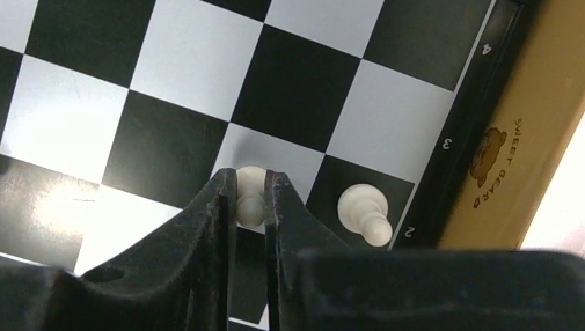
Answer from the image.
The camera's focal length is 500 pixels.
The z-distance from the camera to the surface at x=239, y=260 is 168 mm.
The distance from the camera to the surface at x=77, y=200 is 155 mm.
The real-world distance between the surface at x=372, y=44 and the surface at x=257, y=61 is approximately 35 mm.
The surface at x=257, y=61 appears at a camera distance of 149 mm.
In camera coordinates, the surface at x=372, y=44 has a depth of 152 mm.
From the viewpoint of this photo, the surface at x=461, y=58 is 156 mm away.
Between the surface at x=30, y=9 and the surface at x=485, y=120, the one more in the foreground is the surface at x=30, y=9.
